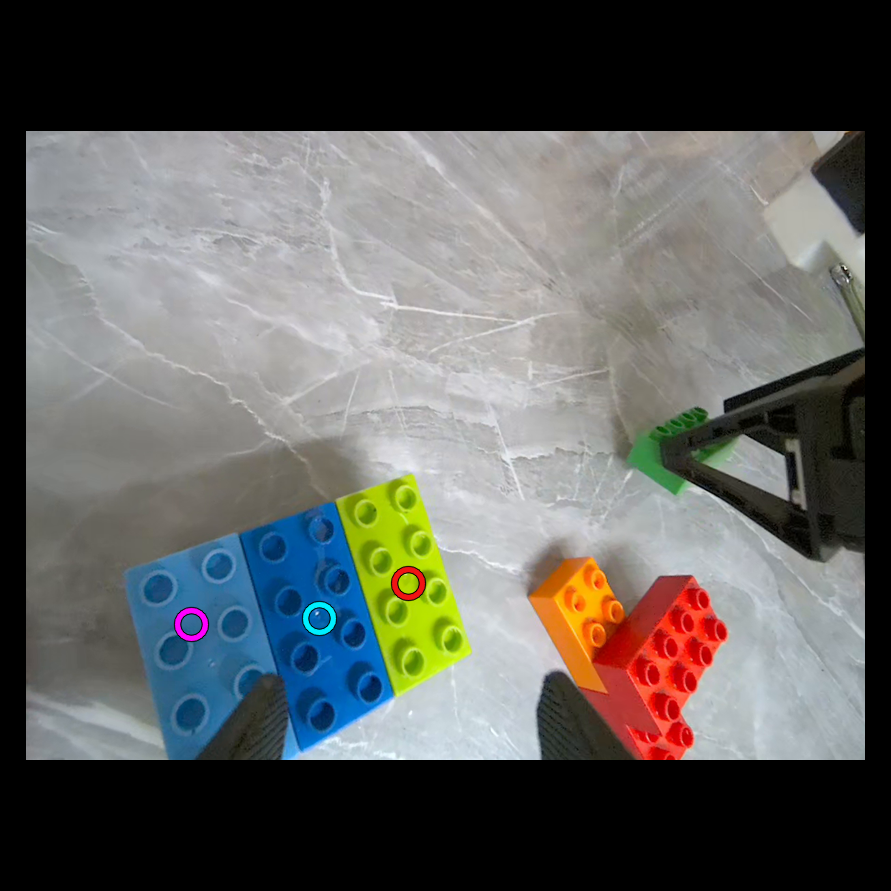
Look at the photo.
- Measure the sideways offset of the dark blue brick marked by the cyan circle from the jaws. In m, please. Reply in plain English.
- For the dark blue brick marked by the cyan circle: 0.029 m left.
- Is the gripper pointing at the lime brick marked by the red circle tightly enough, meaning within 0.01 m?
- No.
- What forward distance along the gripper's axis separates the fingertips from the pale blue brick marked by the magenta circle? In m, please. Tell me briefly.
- 0.031 m ahead.
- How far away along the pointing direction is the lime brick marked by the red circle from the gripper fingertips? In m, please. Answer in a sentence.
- The lime brick marked by the red circle is 0.060 m ahead.
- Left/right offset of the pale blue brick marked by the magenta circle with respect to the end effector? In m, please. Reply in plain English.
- 0.062 m left to line up with the pale blue brick marked by the magenta circle.
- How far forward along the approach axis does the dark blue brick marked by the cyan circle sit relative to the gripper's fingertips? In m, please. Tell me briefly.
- Close to 0.043 m.
